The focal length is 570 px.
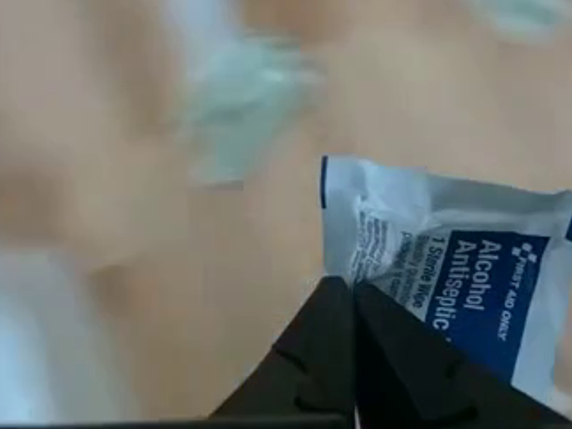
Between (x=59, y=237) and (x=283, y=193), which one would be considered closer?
(x=283, y=193)

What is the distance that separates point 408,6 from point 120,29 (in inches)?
5.30

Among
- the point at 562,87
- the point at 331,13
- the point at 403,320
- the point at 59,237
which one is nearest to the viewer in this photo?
the point at 403,320

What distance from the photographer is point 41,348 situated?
0.28m

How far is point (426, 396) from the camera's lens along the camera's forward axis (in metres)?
0.07

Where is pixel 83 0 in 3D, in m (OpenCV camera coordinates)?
(-0.098, -0.104, 0.279)

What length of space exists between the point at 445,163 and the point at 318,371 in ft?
0.55

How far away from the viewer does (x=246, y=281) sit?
9.72 inches

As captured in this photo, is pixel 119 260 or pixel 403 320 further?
pixel 119 260

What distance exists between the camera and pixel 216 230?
0.828 feet

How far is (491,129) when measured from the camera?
21.8cm

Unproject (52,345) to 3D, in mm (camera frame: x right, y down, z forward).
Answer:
(-111, 62, 275)

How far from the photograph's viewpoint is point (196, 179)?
256 mm

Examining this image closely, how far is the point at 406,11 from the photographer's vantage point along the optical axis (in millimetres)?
230

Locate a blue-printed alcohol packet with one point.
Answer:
(477, 272)

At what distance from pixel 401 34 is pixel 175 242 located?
13.2 centimetres

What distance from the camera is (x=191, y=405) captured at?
0.828ft

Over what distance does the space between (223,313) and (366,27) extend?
0.14m
